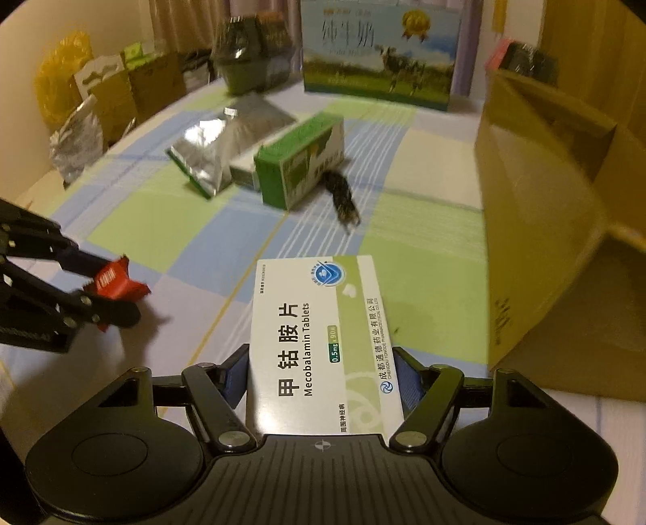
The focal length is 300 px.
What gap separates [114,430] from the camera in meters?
0.050

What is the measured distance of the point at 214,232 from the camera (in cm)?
26.0

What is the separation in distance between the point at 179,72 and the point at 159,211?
127.3cm

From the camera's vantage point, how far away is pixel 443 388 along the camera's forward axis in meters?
0.078

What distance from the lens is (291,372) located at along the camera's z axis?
0.124 meters

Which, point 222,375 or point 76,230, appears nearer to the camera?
point 222,375

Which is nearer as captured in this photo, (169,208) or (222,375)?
(222,375)

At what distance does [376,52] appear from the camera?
1.312 ft

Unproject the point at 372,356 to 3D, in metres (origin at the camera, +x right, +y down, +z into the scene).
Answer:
(0.022, 0.033, 0.127)

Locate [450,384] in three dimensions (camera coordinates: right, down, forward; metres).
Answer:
(0.038, 0.030, 0.079)

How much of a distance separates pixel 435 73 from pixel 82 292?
546 mm

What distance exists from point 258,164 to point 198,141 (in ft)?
0.351

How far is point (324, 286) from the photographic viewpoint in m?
0.150

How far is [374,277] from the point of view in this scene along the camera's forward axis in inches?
6.00

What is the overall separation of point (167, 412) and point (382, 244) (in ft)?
0.657

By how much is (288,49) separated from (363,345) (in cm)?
62.5

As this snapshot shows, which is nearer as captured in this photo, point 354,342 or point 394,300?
point 354,342

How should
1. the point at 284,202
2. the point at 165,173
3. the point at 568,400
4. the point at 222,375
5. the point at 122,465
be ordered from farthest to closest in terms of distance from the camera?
the point at 165,173 > the point at 284,202 > the point at 568,400 > the point at 222,375 > the point at 122,465

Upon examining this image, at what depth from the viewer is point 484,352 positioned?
7.10 inches

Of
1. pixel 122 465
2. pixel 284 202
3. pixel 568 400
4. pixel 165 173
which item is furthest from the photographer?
pixel 165 173

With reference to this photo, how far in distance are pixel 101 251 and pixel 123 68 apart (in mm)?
1451

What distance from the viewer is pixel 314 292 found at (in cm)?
14.8

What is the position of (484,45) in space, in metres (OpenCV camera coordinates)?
(0.643, -0.926, 0.792)
